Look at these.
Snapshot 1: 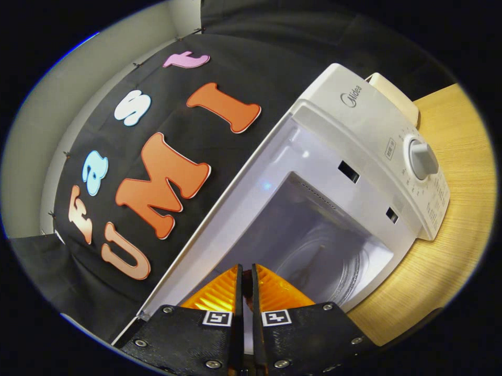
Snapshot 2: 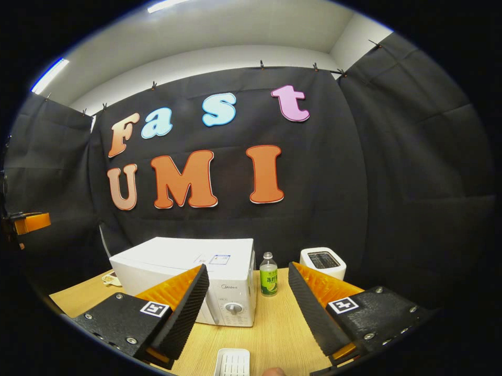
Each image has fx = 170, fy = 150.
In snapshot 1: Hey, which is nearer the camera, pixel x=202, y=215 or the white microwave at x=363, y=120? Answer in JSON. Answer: {"answer": "white microwave at x=363, y=120"}
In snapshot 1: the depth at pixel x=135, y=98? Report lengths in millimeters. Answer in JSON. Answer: {"answer_mm": 577}
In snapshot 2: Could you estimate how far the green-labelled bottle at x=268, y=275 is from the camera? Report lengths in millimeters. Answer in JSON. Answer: {"answer_mm": 494}
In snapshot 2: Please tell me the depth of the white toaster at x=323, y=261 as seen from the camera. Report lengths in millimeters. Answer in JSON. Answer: {"answer_mm": 470}
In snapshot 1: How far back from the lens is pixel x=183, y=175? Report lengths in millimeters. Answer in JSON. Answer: {"answer_mm": 577}
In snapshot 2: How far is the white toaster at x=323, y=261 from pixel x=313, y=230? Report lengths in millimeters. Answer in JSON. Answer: {"answer_mm": 329}
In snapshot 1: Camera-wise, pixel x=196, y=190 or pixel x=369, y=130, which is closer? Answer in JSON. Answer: {"answer": "pixel x=369, y=130"}
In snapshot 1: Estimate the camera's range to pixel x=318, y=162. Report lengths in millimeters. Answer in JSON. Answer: {"answer_mm": 115}
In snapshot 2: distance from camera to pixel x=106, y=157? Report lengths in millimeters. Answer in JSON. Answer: {"answer_mm": 814}
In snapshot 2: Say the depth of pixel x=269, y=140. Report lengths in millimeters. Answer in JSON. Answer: {"answer_mm": 811}
